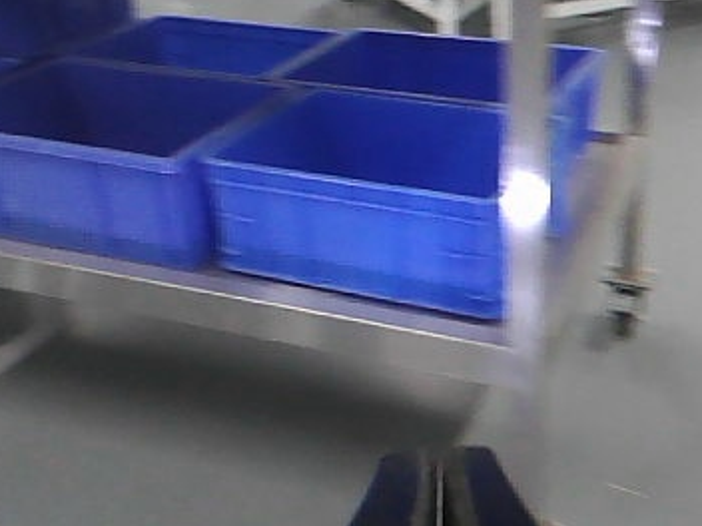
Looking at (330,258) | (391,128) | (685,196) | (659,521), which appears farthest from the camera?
(685,196)

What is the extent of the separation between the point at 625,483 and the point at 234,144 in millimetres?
851

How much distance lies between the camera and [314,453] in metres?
1.680

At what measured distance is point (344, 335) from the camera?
1.277 m

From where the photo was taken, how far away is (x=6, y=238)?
4.217 feet

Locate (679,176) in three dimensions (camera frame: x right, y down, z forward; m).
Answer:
(0.890, -0.237, 2.625)

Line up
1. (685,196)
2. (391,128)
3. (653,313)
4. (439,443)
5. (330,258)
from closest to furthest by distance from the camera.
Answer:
(330,258)
(391,128)
(439,443)
(653,313)
(685,196)

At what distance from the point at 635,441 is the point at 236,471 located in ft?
2.211

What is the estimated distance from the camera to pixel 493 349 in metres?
1.191

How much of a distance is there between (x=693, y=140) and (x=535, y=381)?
75.56 inches

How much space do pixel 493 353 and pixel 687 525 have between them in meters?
0.517

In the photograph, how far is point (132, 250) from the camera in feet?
3.937

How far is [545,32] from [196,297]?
1.595 ft

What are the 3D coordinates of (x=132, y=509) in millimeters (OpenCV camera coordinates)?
(-322, 367, 1500)

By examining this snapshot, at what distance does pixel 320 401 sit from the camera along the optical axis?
181.3 centimetres

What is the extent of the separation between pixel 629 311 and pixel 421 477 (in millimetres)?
1917

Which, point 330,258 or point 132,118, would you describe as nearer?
point 330,258

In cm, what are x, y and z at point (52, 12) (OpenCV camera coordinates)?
(-44.9, -38.0, 155.2)

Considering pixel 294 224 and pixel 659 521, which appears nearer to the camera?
pixel 294 224

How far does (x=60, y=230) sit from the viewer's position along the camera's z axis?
1239 millimetres

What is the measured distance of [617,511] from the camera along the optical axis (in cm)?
150.2

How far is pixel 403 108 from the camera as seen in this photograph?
4.262 feet

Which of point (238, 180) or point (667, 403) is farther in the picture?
point (667, 403)
